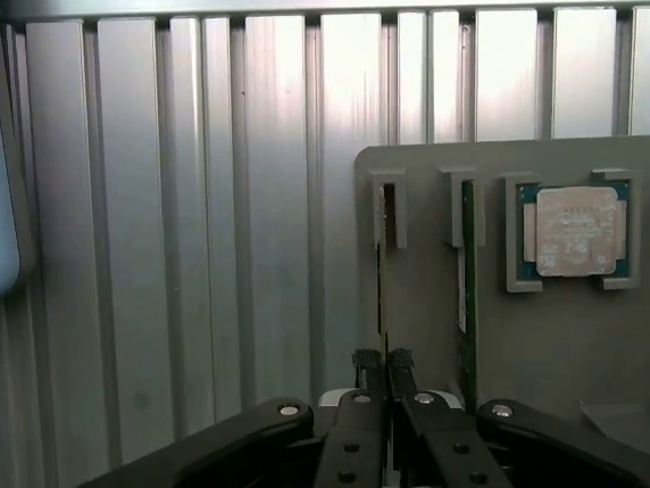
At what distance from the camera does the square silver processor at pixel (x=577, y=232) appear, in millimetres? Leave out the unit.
209

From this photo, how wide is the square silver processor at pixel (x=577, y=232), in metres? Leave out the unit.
0.04

